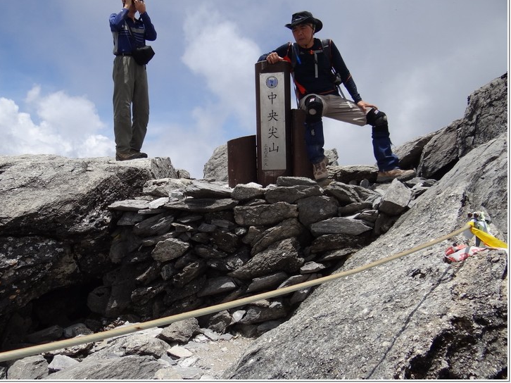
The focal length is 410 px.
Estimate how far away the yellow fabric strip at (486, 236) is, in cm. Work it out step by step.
Endpoints: (467, 224), (506, 249)
Physical span ≈ 40.4 cm
Span in pixels = √((506 - 467)² + (249 - 224)²) = 46 px
Distance = focal length · physical span / span in pixels = 410 · 40.4 / 46 = 360.1 cm
